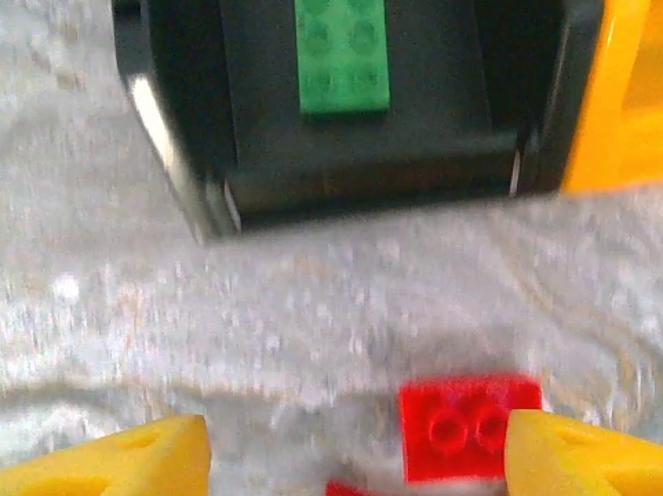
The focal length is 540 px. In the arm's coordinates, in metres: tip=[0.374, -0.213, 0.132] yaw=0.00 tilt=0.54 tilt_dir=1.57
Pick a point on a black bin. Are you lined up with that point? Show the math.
Black bin: at (354, 156)
Spot straight below the gripper: (355, 360)
Error right in the picture ≈ 0.000 m
Error up in the picture ≈ 0.067 m
Picture right, in the arm's axes = (cos(yaw), sin(yaw)) = (cos(0.00), sin(0.00)) = (1.000, 0.000)
Picture up, in the arm's axes = (-sin(yaw), cos(yaw)) = (0.000, 1.000)
Move = error right * picture right + error up * picture up = 0.000 * (1.000, 0.000) + 0.067 * (0.000, 1.000) = (0.000, 0.067) m
Target = tip + move = (0.374, -0.213) + (0.000, 0.067) = (0.374, -0.146) m
Length of the move = sqrt(0.000^2 + 0.067^2) = 0.067 m
Lined up (within 0.02 m)? 0.067 >= 0.02, so no
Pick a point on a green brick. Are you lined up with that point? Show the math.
Green brick: at (341, 18)
Spot straight below the gripper: (355, 360)
Error right in the picture ≈ -0.004 m
Error up in the picture ≈ 0.121 m
Picture right, in the arm's axes = (cos(yaw), sin(yaw)) = (cos(0.00), sin(0.00)) = (1.000, 0.000)
Picture up, in the arm's axes = (-sin(yaw), cos(yaw)) = (0.000, 1.000)
Move = error right * picture right + error up * picture up = -0.004 * (1.000, 0.000) + 0.121 * (0.000, 1.000) = (-0.004, 0.121) m
Target = tip + move = (0.374, -0.213) + (-0.004, 0.121) = (0.370, -0.092) m
Length of the move = sqrt((-0.004)^2 + 0.121^2) = 0.121 m
Lined up (within 0.02 m)? 0.121 >= 0.02, so no
